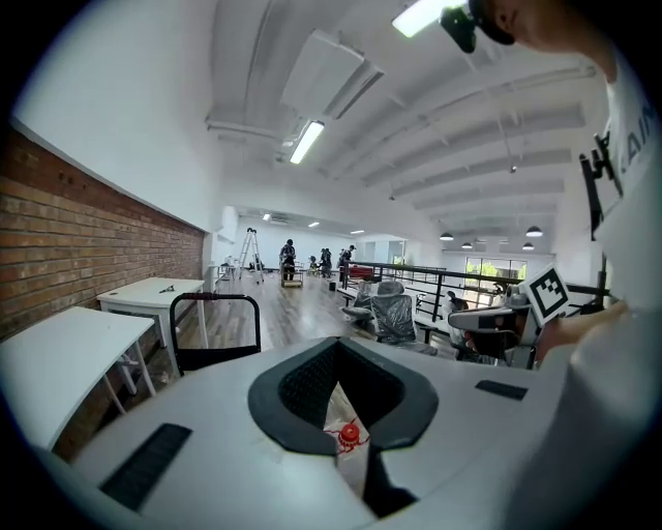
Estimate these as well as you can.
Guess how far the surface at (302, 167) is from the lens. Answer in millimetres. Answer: 3741 mm.
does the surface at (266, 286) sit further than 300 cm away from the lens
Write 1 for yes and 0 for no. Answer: 1
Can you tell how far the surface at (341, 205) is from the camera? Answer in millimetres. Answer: The surface at (341, 205) sits about 4345 mm away.
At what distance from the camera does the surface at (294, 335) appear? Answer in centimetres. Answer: I'd estimate 196.4 cm.
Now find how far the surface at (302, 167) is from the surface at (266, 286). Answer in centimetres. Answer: 362.2 cm
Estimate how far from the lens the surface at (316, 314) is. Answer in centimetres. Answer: 284.6 cm.
